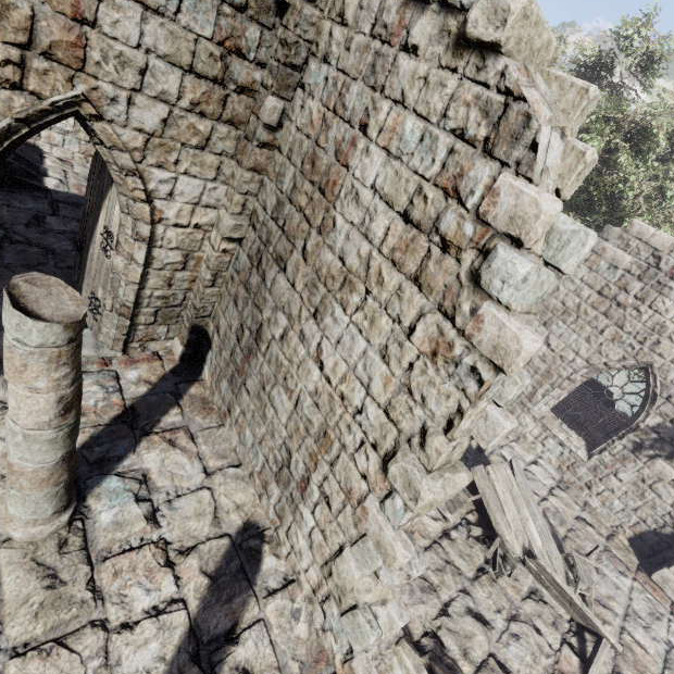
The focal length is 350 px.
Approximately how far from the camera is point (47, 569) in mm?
3983

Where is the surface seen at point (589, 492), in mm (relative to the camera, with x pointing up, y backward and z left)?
(-4726, -10405, -7639)

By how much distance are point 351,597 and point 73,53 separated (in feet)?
22.7

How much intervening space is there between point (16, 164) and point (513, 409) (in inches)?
656

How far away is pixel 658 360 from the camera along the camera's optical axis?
9.23 meters

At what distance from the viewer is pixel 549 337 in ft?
36.5

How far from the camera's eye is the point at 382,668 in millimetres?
4196

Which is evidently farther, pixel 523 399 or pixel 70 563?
pixel 523 399

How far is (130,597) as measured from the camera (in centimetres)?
412

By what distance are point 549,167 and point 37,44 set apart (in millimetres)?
5196

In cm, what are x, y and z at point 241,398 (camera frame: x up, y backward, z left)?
(-107, -602, 165)

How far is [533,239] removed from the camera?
8.68 ft

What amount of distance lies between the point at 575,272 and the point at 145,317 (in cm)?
1174

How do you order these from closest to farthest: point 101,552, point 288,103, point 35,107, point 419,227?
point 419,227, point 35,107, point 101,552, point 288,103

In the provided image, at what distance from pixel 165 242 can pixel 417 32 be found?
452cm

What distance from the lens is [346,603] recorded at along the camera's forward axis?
4.31m

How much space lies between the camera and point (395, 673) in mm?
4202

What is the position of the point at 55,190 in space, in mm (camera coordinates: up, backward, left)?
(4162, -10037, 8022)

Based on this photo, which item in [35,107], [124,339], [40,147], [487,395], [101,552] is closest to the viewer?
[487,395]

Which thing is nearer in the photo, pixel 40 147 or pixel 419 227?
pixel 419 227

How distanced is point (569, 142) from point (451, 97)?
110 centimetres

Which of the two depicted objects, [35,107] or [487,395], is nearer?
[487,395]

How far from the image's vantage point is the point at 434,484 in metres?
3.36
